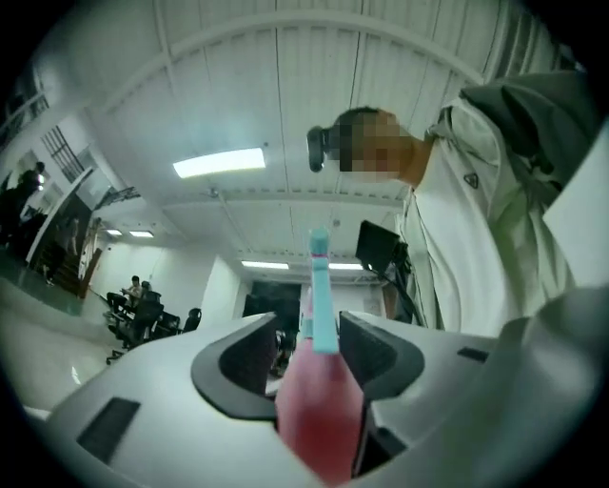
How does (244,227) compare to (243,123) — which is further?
(244,227)

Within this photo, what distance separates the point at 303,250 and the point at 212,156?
2489 mm

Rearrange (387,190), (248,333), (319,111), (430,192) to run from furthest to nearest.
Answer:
(387,190) → (319,111) → (430,192) → (248,333)

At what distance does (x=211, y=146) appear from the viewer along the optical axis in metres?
1.35

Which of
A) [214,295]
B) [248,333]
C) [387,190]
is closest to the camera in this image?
[248,333]

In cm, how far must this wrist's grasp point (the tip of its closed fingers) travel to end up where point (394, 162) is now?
36.0

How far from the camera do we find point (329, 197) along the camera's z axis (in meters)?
1.97

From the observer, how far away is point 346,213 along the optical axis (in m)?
2.27

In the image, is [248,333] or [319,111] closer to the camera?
[248,333]

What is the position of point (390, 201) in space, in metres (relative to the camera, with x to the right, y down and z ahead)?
(1.319, -0.641, 2.011)

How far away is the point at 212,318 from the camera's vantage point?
8.106 feet

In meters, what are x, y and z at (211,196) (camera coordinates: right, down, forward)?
(-1.453, -0.707, 1.931)

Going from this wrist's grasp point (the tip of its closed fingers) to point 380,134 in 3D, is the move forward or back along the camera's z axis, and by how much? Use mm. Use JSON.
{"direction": "forward", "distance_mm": 139}

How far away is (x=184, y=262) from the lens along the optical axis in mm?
2592

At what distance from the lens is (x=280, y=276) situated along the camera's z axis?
14.404 feet

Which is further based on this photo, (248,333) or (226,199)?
(226,199)

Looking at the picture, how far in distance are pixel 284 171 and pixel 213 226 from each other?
2.00m

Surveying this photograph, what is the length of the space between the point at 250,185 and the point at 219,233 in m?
1.59

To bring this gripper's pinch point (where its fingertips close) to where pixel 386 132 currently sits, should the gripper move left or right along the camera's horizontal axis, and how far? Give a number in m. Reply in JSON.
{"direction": "right", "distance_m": 0.171}

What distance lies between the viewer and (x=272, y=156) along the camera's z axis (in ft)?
5.02

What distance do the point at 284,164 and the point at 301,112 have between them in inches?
24.73

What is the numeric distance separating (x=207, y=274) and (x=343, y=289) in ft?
12.57

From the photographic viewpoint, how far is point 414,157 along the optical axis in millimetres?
273

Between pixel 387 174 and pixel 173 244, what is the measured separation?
4197mm

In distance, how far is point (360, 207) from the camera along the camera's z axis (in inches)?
81.03

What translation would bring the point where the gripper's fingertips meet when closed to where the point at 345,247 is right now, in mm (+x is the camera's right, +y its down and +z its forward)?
(869, 50, 2983)

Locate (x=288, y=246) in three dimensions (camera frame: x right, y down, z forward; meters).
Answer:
(-0.383, 0.083, 3.174)
